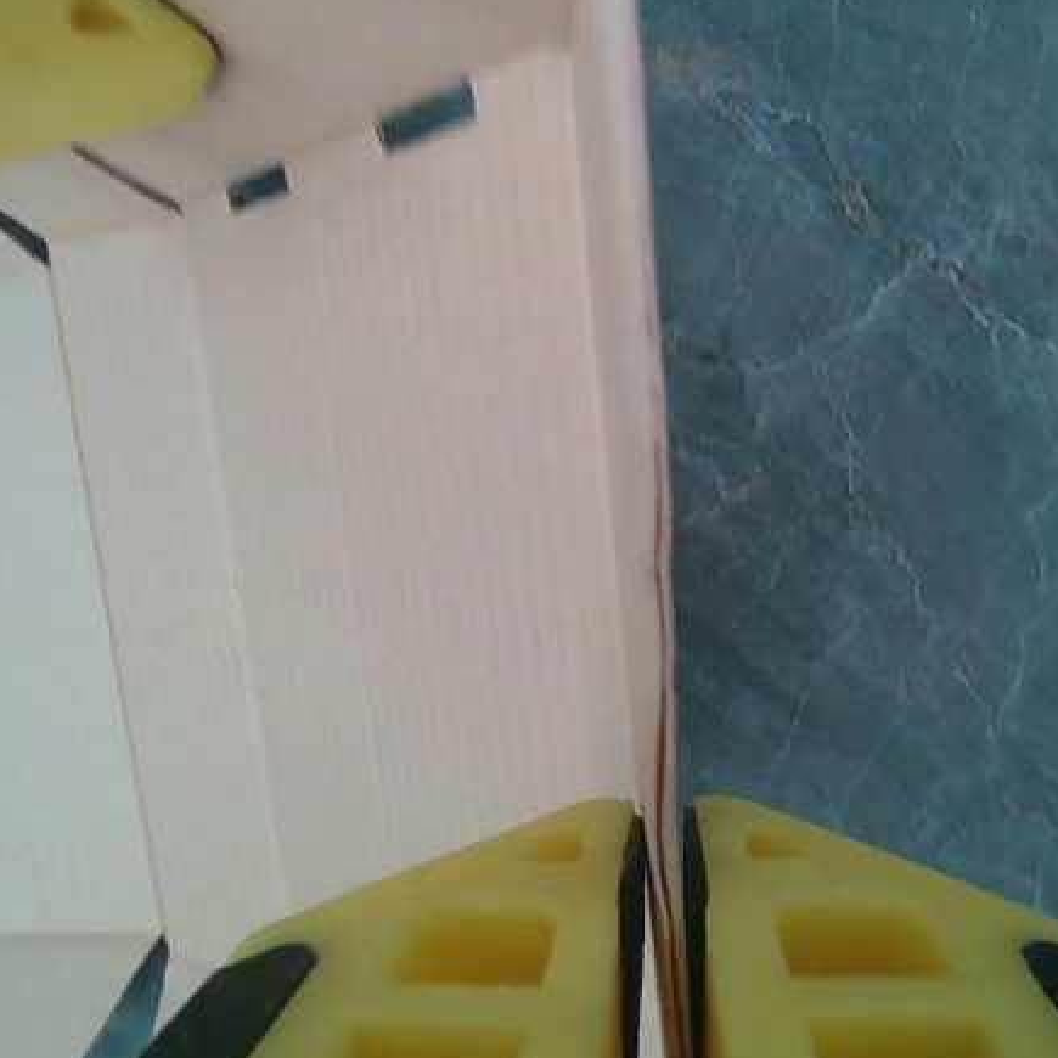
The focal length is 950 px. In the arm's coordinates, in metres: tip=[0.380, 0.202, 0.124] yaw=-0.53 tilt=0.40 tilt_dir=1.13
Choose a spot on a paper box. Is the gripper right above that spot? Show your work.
Paper box: pixel (412, 516)
Spot straight below the gripper: (687, 625)
Offset right in the image ≈ -0.044 m
Offset up in the image ≈ 0.026 m
Image right, in the arm's axes = (cos(yaw), sin(yaw)) = (cos(-0.53), sin(-0.53)) = (0.863, -0.506)
Image up, in the arm's axes = (-sin(yaw), cos(yaw)) = (0.506, 0.863)
Move = offset right * image right + offset up * image up = -0.044 * (0.863, -0.506) + 0.026 * (0.506, 0.863) = (-0.025, 0.045) m
Target = tip + move = (0.380, 0.202) + (-0.025, 0.045) = (0.355, 0.247) m
Distance to move = sqrt((-0.025)^2 + 0.045^2) = 0.051 m
Lined up (within 0.02 m)? 0.051 >= 0.02, so no
